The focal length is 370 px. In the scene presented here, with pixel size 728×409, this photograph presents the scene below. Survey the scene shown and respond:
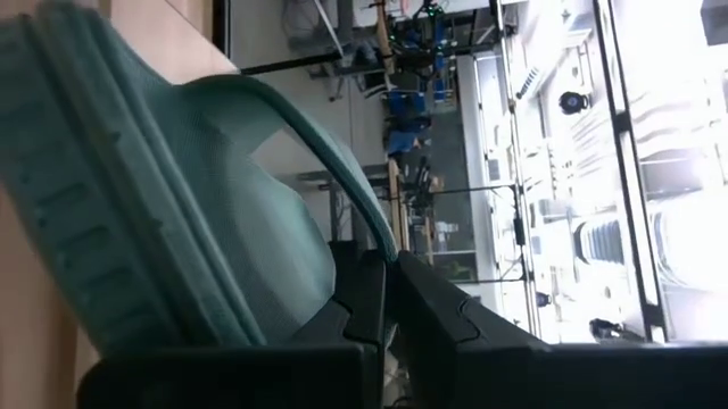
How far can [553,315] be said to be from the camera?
159.74 inches

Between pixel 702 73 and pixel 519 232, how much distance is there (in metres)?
2.34

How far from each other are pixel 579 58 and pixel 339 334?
486.4 cm

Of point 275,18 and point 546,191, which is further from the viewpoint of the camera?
point 546,191

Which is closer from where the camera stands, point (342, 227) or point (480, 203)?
point (342, 227)

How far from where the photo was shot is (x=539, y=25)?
169.49 inches

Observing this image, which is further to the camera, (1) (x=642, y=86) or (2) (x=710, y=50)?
(1) (x=642, y=86)

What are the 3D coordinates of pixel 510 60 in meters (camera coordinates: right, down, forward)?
(1.842, -1.749, 4.584)

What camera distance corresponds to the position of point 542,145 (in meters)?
4.38

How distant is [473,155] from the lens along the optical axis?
4.65 metres

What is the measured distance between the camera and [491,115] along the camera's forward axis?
4.66m

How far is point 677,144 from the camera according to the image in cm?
238.8

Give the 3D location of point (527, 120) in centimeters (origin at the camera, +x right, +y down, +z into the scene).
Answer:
(202.5, -98.6, 452.7)

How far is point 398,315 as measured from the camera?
0.09 metres

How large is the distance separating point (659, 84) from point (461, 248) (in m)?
2.52

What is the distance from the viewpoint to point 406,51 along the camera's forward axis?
347.6 cm

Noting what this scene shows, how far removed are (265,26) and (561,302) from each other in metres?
3.90
